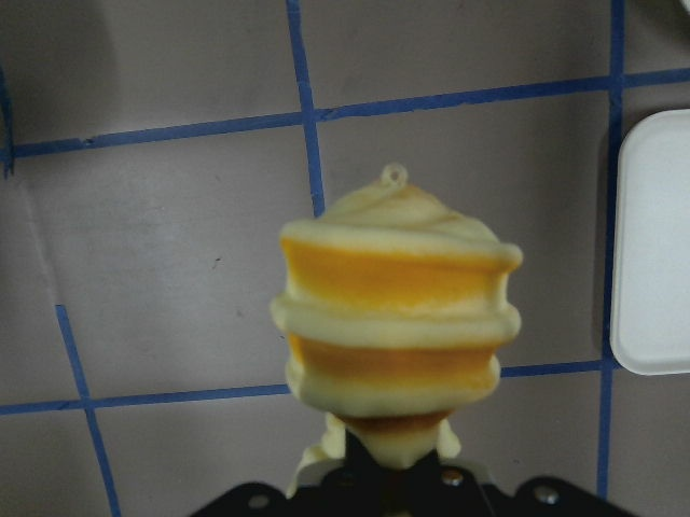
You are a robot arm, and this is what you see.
What depth would a depth sensor at the camera report for the spot at pixel (587, 305)?
=> 0.433 m
The spot at pixel (630, 487) farther than the spot at pixel (456, 50) by?
=> 0.101 m
How far does the camera sit from the spot at pixel (21, 246)?
=> 0.440 m
